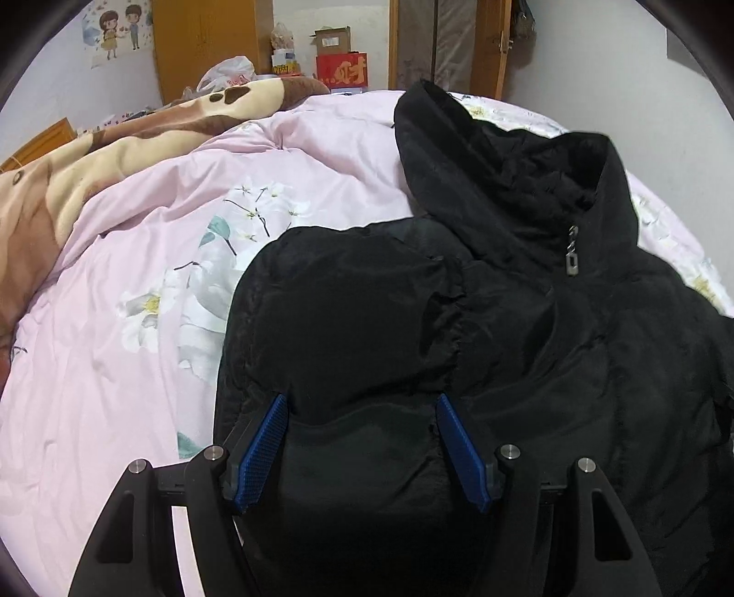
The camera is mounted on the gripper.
* **pixel of the pink floral duvet:** 138,285
